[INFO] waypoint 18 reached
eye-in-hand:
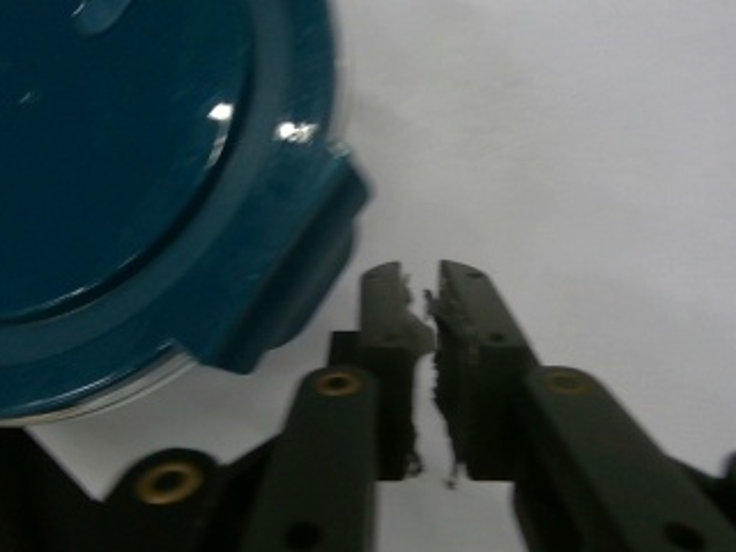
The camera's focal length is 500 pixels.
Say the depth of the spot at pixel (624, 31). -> about 16.3 centimeters
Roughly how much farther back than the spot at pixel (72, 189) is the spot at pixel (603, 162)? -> about 4.3 centimeters
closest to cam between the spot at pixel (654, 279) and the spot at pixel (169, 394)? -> the spot at pixel (654, 279)
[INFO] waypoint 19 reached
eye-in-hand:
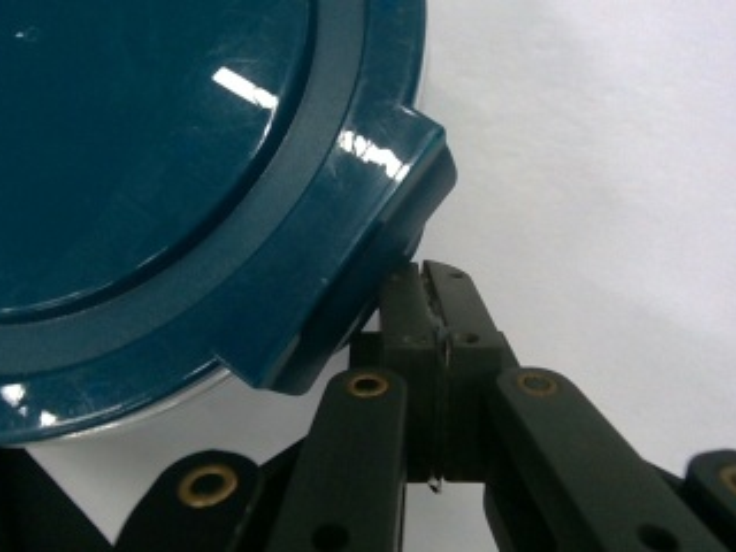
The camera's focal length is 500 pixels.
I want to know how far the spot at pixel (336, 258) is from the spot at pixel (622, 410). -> about 9.6 centimeters
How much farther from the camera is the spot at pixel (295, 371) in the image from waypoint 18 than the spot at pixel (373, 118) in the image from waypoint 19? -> 7.9 centimeters
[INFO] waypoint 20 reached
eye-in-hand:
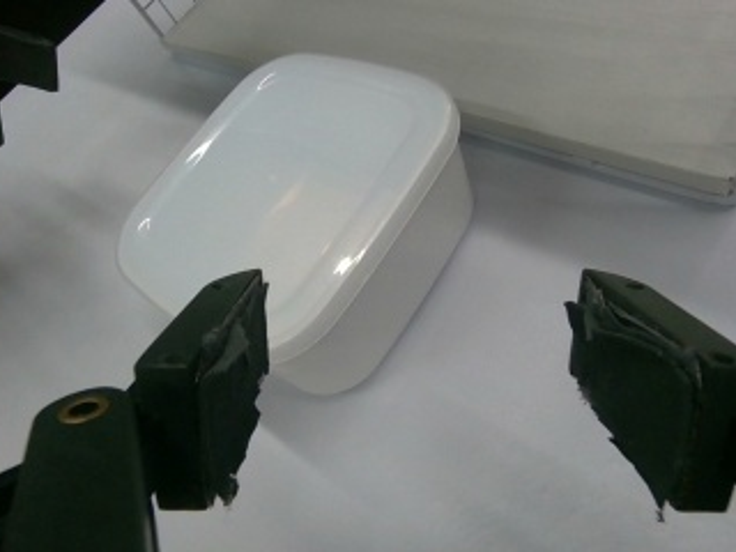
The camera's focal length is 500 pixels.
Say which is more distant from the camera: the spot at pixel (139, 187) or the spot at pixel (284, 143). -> the spot at pixel (139, 187)
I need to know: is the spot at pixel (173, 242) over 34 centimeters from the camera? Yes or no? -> no
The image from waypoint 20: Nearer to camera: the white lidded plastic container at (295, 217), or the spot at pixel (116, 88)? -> the white lidded plastic container at (295, 217)
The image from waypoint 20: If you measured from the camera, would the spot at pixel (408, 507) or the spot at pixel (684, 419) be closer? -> the spot at pixel (684, 419)
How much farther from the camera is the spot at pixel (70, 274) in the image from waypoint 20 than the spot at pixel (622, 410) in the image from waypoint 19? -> 18.0 centimeters
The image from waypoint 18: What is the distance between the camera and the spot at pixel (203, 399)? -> about 16.7 centimeters
